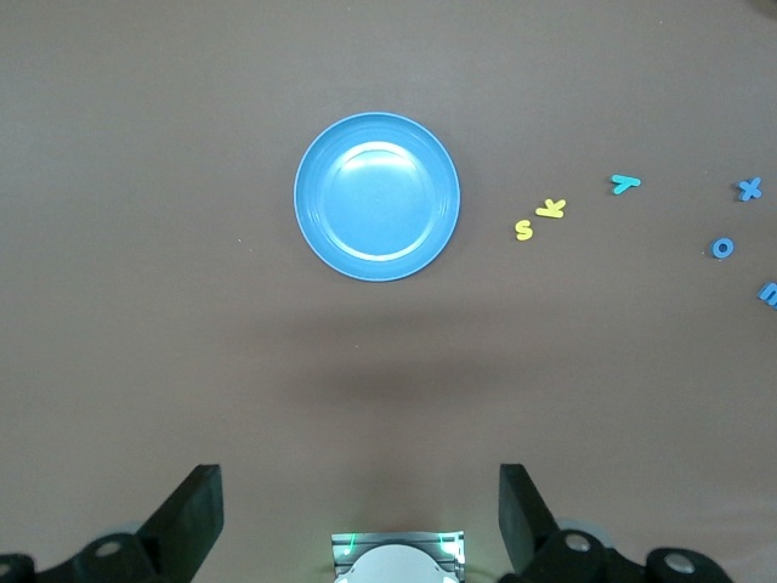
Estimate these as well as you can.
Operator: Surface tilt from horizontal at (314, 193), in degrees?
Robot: 21°
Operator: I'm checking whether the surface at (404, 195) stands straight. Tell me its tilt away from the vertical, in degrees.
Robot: 89°
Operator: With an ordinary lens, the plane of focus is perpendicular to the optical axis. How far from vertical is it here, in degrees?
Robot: 78°
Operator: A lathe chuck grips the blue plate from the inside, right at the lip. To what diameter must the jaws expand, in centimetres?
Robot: 18.6 cm
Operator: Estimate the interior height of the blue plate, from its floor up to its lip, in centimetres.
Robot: 1.6 cm
